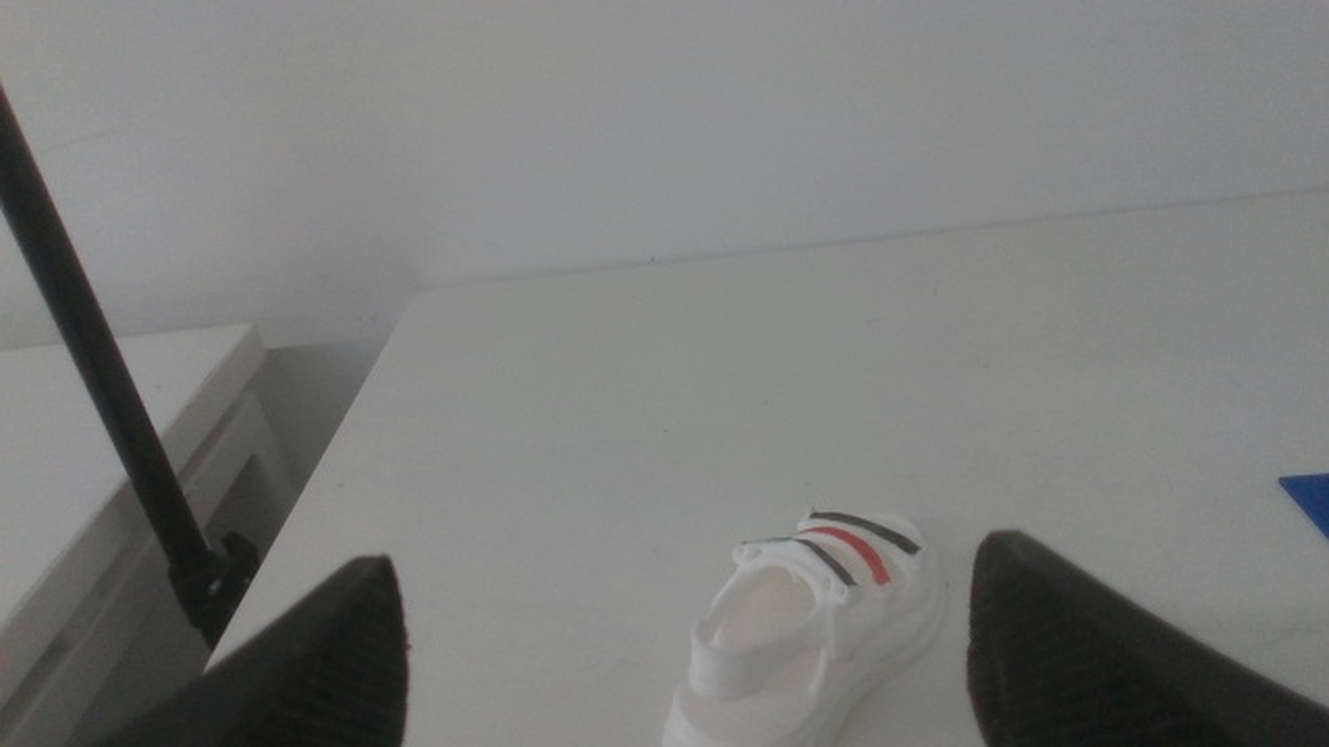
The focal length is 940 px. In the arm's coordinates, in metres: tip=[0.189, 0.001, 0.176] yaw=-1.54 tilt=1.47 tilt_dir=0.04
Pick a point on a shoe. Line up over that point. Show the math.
Shoe: pixel (810, 611)
Spot straight below the gripper: below the image
Offset right in the image ≈ 0.026 m
Offset up in the image ≈ 0.131 m
Image right, in the arm's axes = (cos(yaw), sin(yaw)) = (cos(-1.54), sin(-1.54)) = (0.031, -1.000)
Image up, in the arm's axes = (-sin(yaw), cos(yaw)) = (1.000, 0.031)
Move = offset right × image right + offset up × image up = 0.026 × (0.031, -1.000) + 0.131 × (1.000, 0.031) = (0.132, -0.022) m
Target = tip + move = (0.189, 0.001) + (0.132, -0.022) = (0.321, -0.021) m
Length of the move = √(0.132² + (-0.022)²) = 0.134 m
Lined up before moving (within 0.02 m)? 0.134 ≥ 0.02, so no
